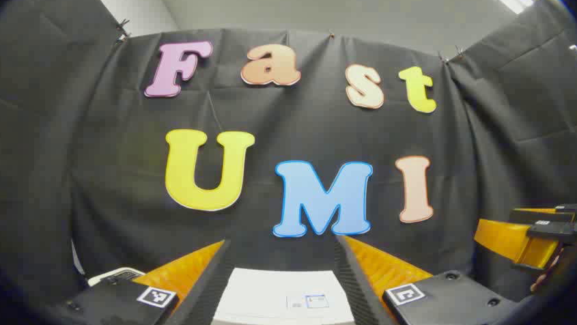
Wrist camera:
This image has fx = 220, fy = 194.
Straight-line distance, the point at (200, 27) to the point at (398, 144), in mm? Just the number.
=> 2532
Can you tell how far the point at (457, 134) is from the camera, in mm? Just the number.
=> 783
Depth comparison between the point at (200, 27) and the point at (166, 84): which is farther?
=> point at (200, 27)
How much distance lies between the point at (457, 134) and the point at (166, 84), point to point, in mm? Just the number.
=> 1334
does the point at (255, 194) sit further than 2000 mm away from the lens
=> no
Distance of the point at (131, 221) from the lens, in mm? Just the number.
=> 638
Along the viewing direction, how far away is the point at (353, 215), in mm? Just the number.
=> 759
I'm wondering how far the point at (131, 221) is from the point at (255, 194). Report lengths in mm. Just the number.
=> 500
